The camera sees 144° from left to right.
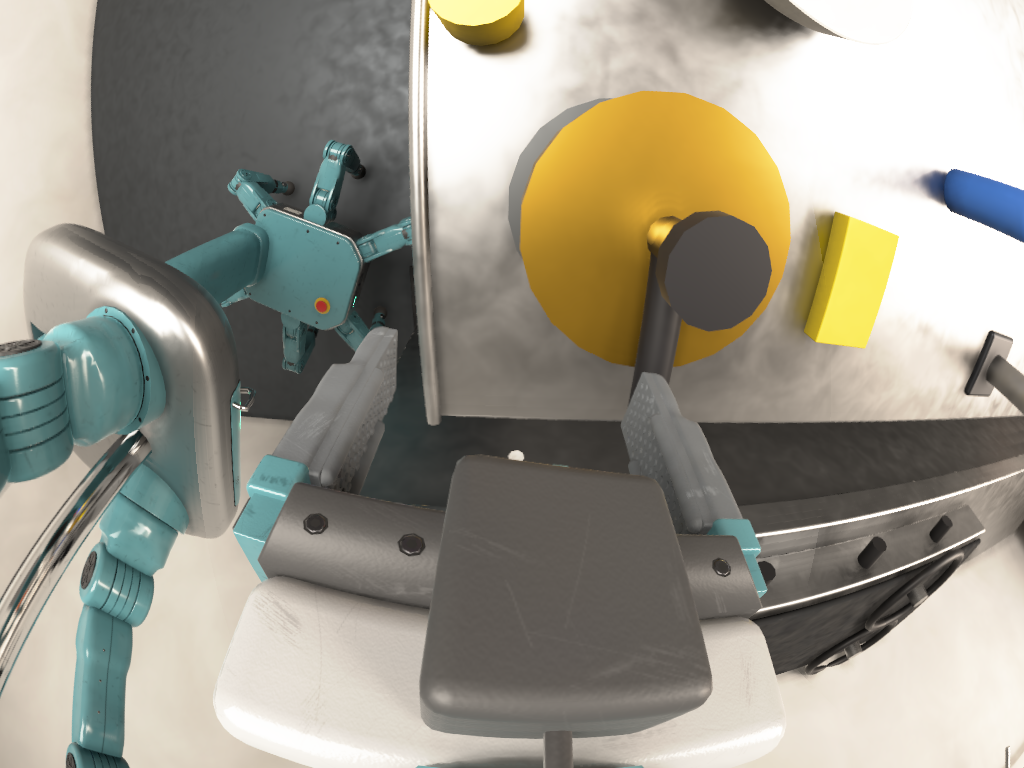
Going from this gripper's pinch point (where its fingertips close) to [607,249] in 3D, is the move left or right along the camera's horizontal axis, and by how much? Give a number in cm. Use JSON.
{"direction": "right", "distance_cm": 5.1}

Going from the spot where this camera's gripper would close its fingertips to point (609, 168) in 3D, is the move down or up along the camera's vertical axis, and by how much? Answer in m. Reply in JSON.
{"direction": "up", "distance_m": 0.111}

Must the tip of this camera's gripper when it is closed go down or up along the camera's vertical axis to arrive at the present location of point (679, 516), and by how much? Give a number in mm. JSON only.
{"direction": "down", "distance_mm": 39}

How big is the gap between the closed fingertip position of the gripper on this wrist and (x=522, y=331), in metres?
0.23

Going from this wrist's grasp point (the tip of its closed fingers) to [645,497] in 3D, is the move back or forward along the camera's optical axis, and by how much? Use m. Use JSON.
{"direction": "back", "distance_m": 0.104}

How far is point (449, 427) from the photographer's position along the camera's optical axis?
745mm

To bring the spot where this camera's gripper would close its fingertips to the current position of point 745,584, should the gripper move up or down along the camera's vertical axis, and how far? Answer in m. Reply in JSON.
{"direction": "down", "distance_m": 0.042}

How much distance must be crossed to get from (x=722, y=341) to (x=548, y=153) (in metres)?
0.16

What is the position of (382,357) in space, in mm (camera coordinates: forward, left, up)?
(131, 43, 9)

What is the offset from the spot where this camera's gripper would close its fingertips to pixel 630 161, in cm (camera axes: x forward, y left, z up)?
(2.7, -6.0, 11.5)

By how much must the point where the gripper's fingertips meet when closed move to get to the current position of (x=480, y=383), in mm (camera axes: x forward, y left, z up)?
(257, 34, -1)

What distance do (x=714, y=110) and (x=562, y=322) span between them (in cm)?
15.4

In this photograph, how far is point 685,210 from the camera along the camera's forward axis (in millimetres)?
198

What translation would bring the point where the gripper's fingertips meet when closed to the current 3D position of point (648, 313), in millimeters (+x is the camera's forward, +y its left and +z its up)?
(60, -75, 38)

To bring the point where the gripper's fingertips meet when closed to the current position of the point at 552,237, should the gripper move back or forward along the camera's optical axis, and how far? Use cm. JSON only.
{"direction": "forward", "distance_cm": 5.2}

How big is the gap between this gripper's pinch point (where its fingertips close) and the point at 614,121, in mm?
144

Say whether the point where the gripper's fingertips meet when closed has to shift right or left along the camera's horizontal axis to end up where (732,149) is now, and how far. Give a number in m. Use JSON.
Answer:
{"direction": "right", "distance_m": 0.120}

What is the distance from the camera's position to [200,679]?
2.029 ft

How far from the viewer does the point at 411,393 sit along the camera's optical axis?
2.744 ft

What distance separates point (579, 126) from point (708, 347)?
157mm
